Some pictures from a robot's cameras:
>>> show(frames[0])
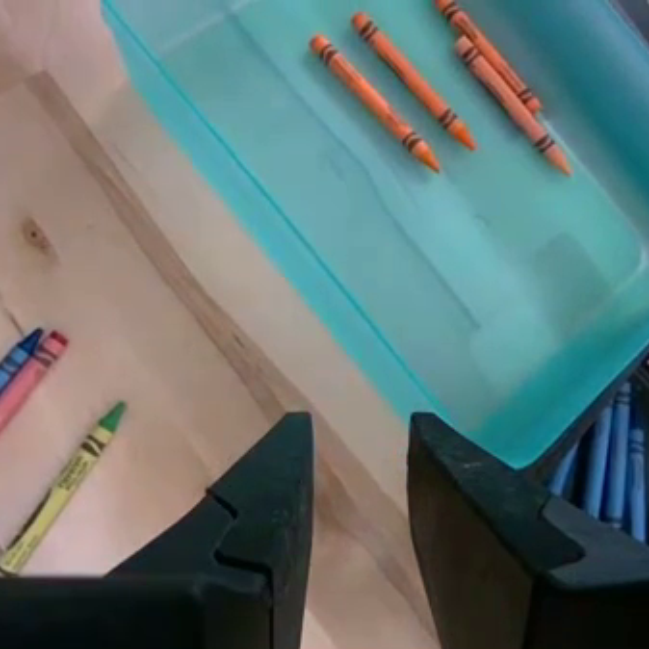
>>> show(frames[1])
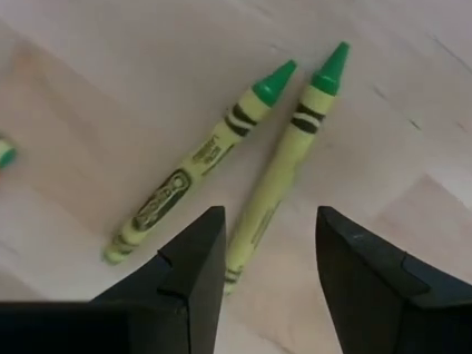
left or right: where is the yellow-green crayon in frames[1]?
right
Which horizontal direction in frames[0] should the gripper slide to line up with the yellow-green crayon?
left
